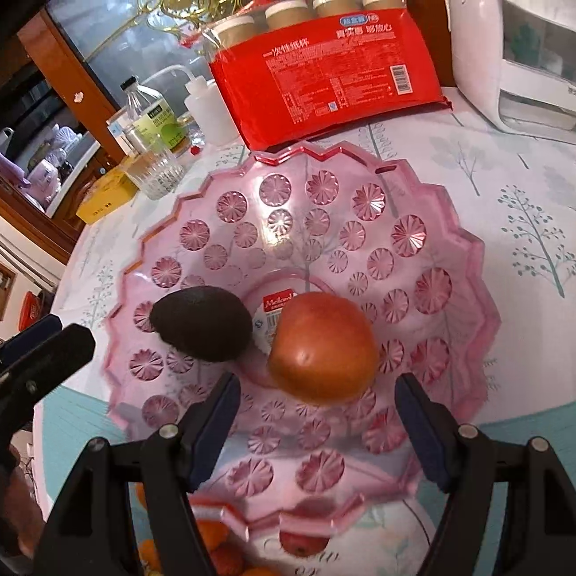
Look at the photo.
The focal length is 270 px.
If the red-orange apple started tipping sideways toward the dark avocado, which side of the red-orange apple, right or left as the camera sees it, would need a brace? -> left
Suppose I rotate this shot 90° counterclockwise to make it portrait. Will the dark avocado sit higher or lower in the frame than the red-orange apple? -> lower
